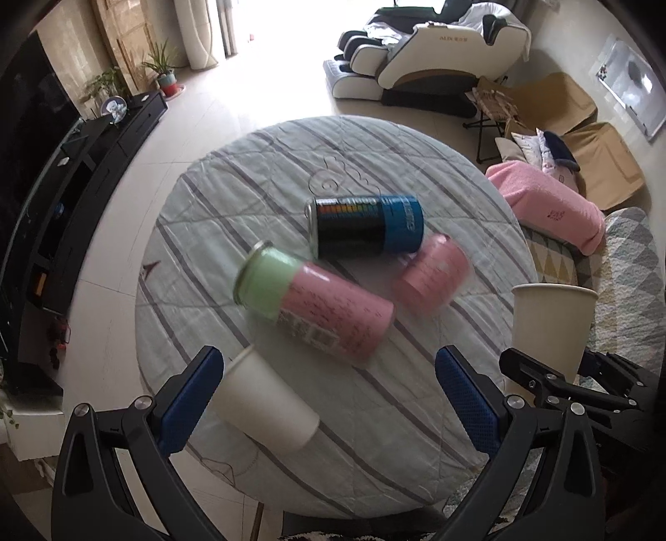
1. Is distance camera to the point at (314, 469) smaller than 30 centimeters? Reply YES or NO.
YES
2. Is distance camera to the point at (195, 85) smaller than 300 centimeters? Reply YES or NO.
YES
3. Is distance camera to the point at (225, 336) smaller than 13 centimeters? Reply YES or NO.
NO
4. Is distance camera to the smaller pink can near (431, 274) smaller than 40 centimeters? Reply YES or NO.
YES
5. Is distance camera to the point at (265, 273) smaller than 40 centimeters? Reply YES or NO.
YES
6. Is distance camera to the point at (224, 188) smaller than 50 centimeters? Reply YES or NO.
YES
